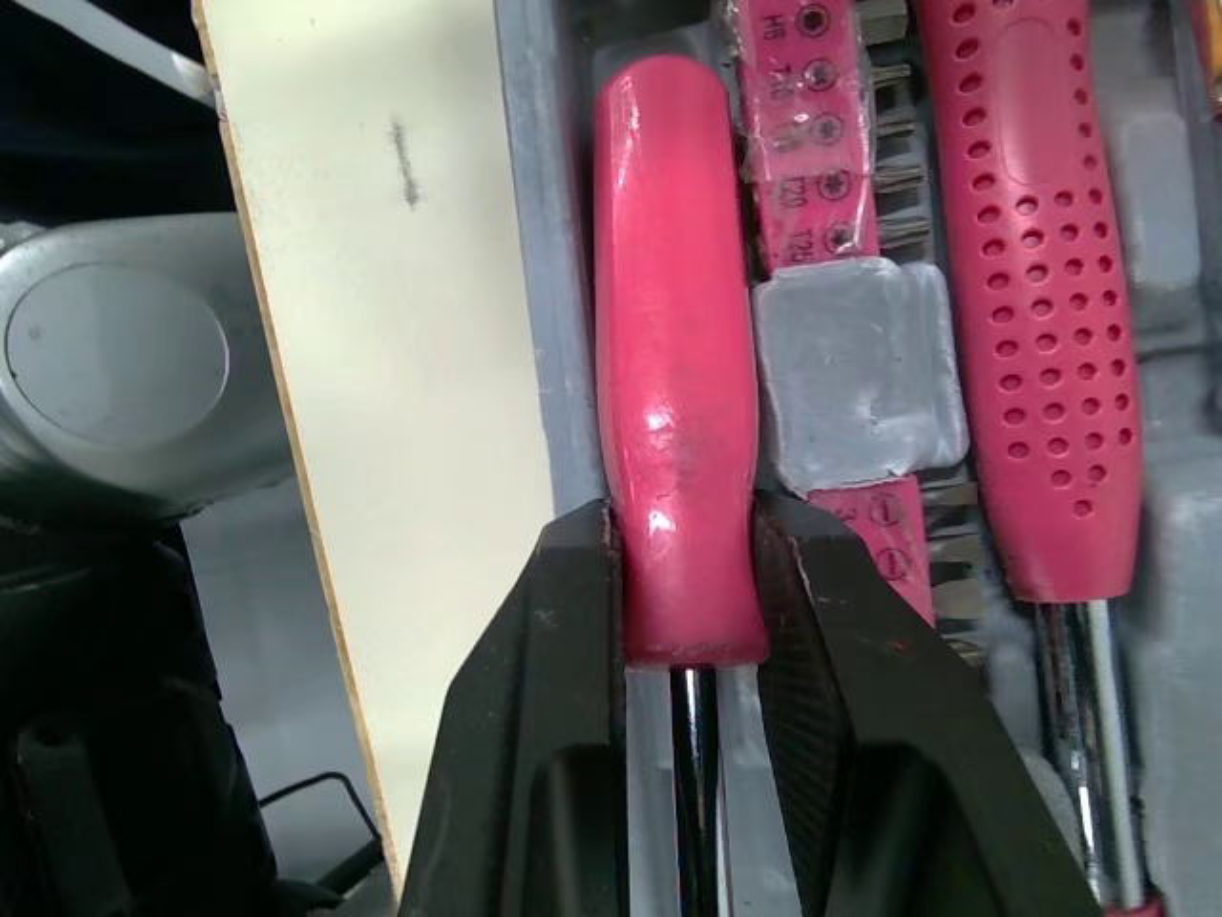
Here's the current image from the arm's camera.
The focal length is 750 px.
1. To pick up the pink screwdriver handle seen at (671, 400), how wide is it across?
2.0 cm
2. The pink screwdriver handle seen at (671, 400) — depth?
9.0 cm
